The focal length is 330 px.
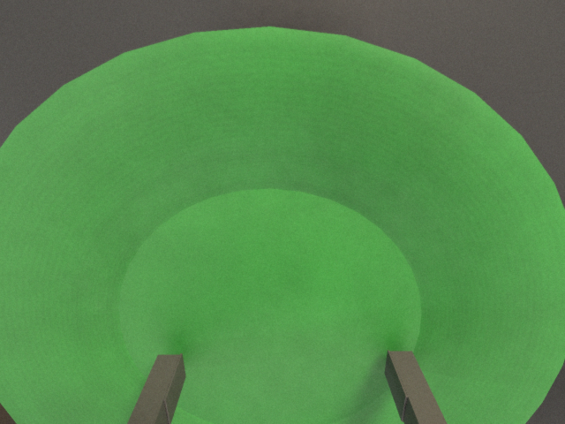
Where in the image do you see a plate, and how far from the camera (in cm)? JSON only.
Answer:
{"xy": [274, 238], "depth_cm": 10.2}

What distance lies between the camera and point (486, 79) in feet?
0.29

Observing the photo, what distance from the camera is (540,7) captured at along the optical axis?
0.271ft

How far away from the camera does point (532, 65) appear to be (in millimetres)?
87

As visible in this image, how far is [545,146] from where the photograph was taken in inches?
3.75

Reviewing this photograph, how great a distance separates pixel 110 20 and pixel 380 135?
0.241 ft

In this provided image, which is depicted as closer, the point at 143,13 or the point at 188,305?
the point at 143,13

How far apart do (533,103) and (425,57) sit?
33mm

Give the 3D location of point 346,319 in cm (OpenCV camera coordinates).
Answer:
(2.2, 3.6, 11.3)

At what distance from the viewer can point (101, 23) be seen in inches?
3.31

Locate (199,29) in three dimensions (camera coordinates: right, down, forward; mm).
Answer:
(-21, -46, 85)

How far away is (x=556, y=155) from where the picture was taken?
96 millimetres

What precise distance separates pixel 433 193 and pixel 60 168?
9.6 centimetres

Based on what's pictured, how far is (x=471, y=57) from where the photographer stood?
8.7cm

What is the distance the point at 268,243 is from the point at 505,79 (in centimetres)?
7.9

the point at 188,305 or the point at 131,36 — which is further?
the point at 188,305

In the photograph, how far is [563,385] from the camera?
0.13 meters
